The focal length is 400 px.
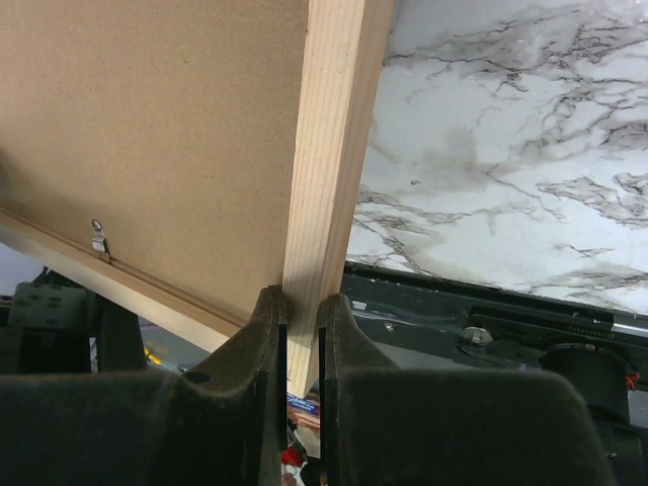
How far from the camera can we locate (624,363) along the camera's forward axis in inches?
13.40

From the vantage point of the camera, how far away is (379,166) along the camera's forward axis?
0.291 meters

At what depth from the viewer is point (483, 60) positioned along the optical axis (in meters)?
0.212

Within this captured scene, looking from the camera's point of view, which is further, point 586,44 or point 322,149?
point 586,44

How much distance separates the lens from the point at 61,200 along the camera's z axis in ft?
0.644

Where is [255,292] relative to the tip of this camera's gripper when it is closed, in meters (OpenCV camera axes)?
(-0.021, -0.002, 0.005)

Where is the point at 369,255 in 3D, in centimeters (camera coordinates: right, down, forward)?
(4.0, 1.0, 37.4)

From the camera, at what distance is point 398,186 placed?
0.981 ft

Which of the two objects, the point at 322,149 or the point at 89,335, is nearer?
the point at 322,149

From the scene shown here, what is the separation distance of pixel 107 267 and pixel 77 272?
0.77 inches

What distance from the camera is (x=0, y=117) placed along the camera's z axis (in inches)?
7.68

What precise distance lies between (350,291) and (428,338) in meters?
0.102

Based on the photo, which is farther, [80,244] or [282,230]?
[80,244]

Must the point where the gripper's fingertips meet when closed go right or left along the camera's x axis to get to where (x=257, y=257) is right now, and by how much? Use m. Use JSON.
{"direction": "left", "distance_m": 0.019}

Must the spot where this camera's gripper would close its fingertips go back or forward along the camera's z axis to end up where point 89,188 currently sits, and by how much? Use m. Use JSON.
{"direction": "forward", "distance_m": 0.031}

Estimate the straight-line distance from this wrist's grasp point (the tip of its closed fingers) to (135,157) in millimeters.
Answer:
89

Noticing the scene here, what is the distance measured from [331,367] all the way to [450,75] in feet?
0.663

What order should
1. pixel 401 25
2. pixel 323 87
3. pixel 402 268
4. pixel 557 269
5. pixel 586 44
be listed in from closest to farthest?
pixel 323 87, pixel 586 44, pixel 401 25, pixel 557 269, pixel 402 268

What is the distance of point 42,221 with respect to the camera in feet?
0.702

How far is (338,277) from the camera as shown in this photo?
129 millimetres

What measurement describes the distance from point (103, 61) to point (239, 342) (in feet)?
0.400

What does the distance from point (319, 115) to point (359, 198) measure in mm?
229

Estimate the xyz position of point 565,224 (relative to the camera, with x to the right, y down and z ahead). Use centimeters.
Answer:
(16.3, -1.4, 26.9)

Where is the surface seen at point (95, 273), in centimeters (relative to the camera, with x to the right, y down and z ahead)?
(-11.0, 1.4, 18.8)

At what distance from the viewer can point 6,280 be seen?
2.384ft

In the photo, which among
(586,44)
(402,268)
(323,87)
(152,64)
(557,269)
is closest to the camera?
(323,87)

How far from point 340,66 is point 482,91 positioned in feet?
0.550
